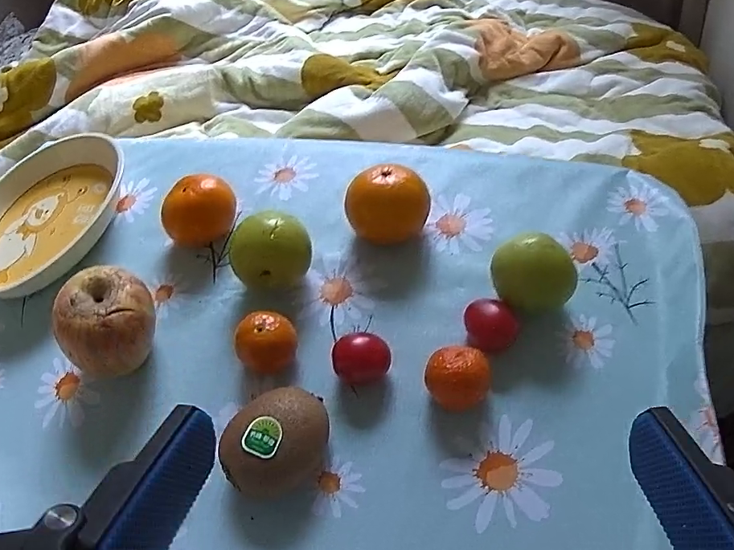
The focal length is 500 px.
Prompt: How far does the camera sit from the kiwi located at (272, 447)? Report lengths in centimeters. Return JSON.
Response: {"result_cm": 22}

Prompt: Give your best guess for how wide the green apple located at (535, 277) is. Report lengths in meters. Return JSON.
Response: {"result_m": 0.05}

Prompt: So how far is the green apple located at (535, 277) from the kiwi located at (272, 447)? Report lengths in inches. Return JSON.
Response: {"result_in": 7}

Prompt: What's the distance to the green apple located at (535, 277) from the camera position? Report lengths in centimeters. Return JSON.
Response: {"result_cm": 28}

